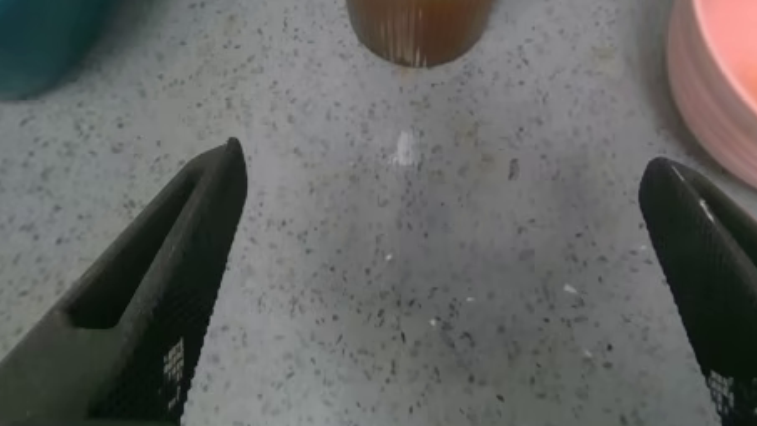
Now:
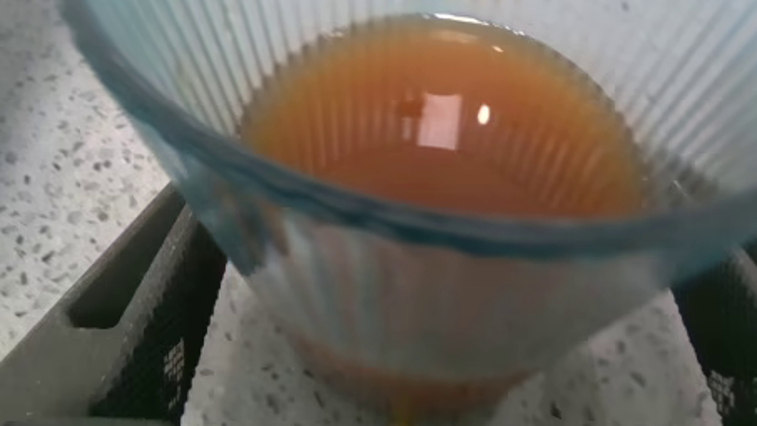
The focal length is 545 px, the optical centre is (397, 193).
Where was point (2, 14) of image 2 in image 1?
out of view
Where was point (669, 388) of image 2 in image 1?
[538, 68]
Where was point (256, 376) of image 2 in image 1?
[333, 46]
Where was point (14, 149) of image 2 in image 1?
out of view
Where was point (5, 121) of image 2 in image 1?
out of view
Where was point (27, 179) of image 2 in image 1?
out of view
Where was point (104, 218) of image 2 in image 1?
out of view
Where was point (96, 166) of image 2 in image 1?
out of view
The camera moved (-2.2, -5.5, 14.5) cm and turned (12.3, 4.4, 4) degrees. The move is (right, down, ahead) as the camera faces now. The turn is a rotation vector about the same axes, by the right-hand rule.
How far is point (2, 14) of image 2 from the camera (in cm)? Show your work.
In image 1: out of view, so can't triangulate
Depth by eye ≈ 19.4 cm
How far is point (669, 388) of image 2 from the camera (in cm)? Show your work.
In image 1: (538, 68)
Lens distortion: small
With the camera's turn undone = (538, 68) rotated by (-12.3, -4.4, -4) degrees = (486, 180)
Shift in y = 180 - 388 = -208 px
Pixels from centre = 180 - 193 = -13 px
Depth = (focal length × move down - pixels from centre × move ahead) / shift = (545 × (-5.5) - (-13) × 14.5) / (-208) = (-2997.5 - (-188.5)) / (-208) = -2809 / (-208) = 13.5 cm
